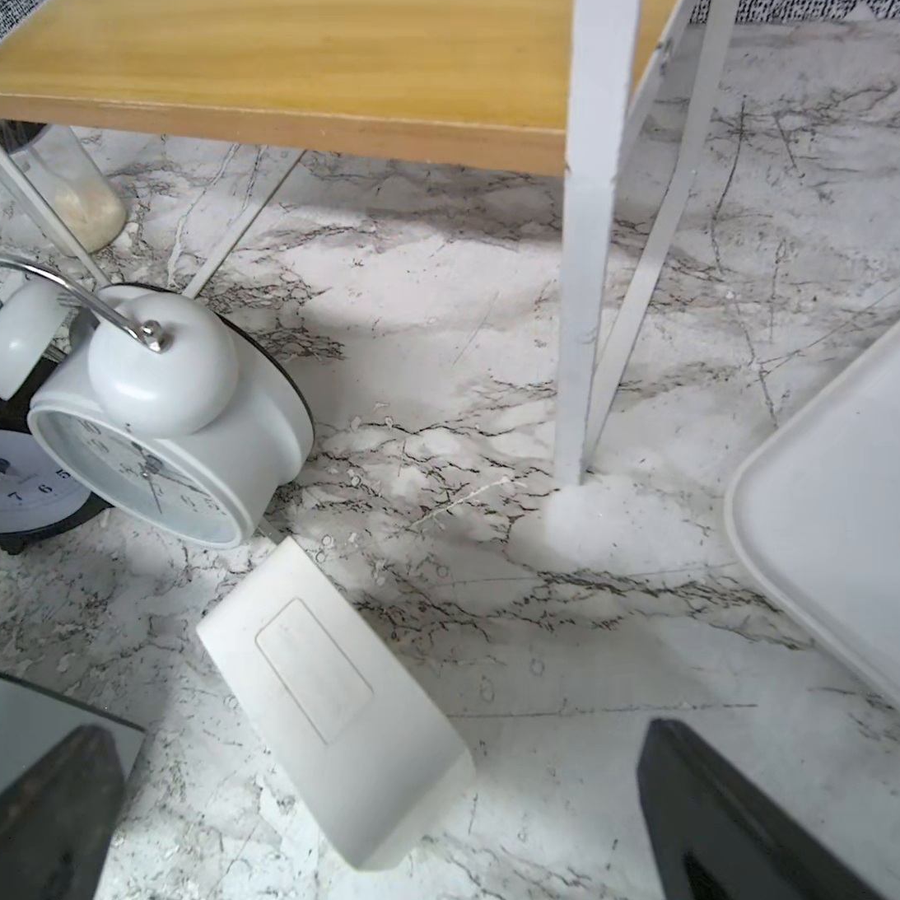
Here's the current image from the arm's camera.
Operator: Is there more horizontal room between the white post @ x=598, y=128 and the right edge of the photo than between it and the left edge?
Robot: no
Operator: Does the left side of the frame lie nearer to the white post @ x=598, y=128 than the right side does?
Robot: no
